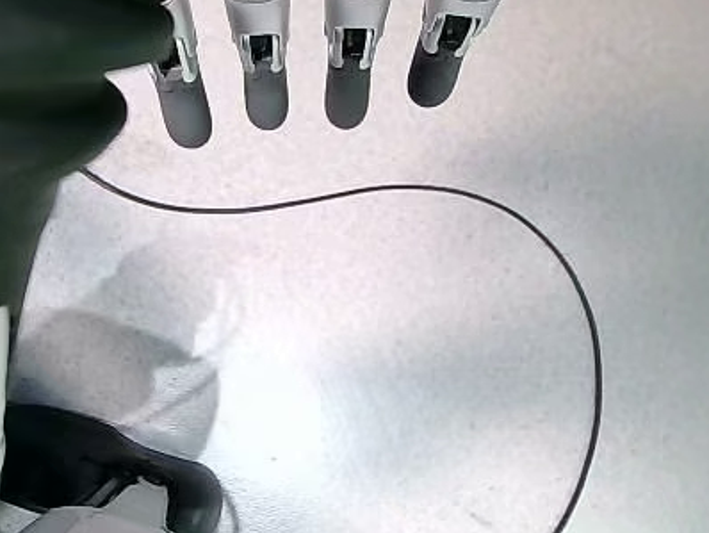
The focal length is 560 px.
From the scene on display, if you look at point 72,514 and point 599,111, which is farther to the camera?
point 599,111

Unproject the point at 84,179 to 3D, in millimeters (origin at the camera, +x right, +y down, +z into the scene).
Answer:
(-235, -76, 461)

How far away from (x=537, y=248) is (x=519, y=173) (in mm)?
79

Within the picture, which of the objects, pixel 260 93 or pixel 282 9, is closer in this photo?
pixel 282 9

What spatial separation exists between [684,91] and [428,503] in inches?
21.36

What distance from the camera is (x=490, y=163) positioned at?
0.587 meters

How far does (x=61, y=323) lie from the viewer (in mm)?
433

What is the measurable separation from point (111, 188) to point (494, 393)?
394 millimetres

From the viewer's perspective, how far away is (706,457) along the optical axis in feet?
1.939

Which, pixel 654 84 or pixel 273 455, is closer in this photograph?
pixel 273 455

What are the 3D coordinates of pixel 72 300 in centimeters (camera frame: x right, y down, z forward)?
(-23.3, 2.8, 43.9)

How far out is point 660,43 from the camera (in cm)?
68.2

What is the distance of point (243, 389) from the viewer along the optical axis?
18.54 inches

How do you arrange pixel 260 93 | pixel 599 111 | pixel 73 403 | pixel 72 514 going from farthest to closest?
pixel 599 111 > pixel 73 403 > pixel 72 514 > pixel 260 93

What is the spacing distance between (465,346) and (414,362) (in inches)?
2.14

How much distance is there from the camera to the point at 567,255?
59.5 centimetres

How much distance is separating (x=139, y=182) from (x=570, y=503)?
488 millimetres

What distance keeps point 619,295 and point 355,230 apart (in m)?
0.283

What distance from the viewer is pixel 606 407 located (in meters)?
0.570

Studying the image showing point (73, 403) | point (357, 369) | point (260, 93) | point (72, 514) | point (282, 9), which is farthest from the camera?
point (357, 369)

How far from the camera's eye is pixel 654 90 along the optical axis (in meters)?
0.668

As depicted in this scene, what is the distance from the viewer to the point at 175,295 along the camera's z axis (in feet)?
1.534

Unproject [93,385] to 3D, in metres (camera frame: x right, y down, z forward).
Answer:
(-0.210, 0.096, 0.434)
